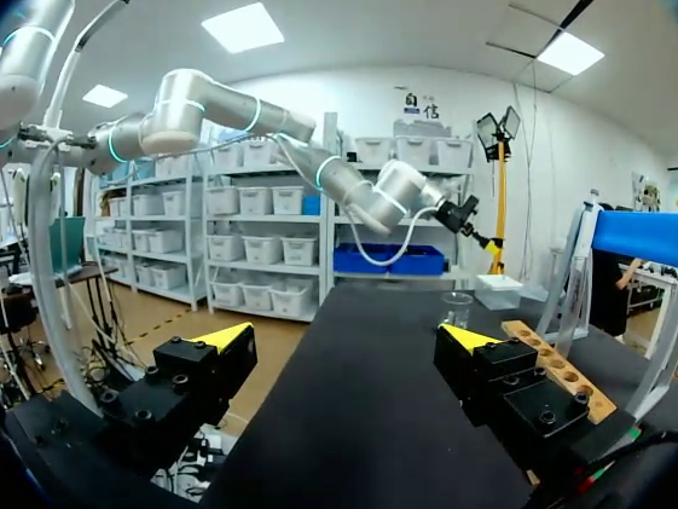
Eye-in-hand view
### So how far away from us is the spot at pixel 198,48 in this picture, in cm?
163.4 centimetres

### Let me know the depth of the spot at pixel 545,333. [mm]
401 millimetres

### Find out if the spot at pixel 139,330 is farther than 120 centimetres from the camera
yes

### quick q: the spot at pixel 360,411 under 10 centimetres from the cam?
no

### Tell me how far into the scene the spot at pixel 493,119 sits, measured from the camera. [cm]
156.4 centimetres

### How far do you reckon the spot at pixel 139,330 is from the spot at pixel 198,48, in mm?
2739 millimetres

